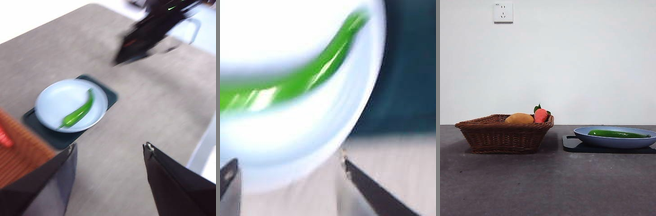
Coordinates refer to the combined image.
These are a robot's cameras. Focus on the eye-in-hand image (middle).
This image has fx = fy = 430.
the pepper at [262, 88] distance from lens	11.2 inches
3D dist pixel [252, 107] to the pepper at [262, 88]	0.6 inches
depth order pixel [431, 18] vs pixel [258, 117] - farther	Pixel [258, 117]
pixel [291, 144] distance from lens	11.9 inches
pixel [252, 107] z-depth	11.4 inches
